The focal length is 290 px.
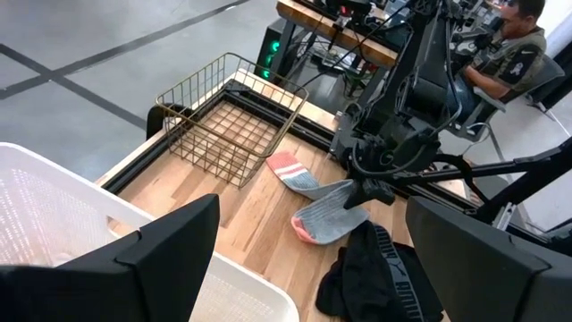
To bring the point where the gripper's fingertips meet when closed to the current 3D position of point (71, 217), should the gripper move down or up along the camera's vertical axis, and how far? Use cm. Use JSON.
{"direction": "down", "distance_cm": 3.2}

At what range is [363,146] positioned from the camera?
20.99 inches

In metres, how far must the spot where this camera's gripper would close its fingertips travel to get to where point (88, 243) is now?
0.278

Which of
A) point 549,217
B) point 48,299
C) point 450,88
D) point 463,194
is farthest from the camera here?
point 549,217

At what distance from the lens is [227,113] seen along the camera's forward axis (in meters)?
0.729

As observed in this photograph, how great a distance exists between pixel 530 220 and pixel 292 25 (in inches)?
118.88

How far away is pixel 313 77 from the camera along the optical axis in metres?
2.831

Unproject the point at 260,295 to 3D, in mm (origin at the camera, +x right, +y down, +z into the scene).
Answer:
(-23, 111, 242)

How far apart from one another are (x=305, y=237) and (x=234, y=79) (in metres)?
0.503

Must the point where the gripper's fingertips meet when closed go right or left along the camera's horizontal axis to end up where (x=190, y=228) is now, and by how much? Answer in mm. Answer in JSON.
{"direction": "left", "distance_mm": 37}

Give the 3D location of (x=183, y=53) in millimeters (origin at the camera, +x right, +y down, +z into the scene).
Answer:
(-920, -974, 2542)

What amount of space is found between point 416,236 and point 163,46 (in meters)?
2.859

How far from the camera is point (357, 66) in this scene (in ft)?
8.477

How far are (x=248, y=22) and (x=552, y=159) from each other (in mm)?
3512

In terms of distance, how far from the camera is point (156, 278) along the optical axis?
6.4cm

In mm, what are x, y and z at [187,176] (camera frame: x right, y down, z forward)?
(-192, 25, 553)

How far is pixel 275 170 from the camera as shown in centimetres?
64.9

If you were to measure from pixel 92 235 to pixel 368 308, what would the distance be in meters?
0.393

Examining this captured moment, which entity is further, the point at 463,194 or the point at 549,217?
the point at 549,217

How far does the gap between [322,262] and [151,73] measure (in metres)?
2.166

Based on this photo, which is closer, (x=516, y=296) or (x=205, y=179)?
(x=516, y=296)

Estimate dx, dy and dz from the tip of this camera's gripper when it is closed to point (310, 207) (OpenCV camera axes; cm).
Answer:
(3.5, 7.0, 47.1)

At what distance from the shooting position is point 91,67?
200.4 centimetres

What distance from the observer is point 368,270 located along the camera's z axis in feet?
1.687

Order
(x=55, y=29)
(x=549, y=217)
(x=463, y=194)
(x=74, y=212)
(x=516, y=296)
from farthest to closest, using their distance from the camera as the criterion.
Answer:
(x=549, y=217) > (x=55, y=29) > (x=463, y=194) > (x=74, y=212) > (x=516, y=296)

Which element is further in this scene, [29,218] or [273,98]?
[273,98]

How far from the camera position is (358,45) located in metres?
1.627
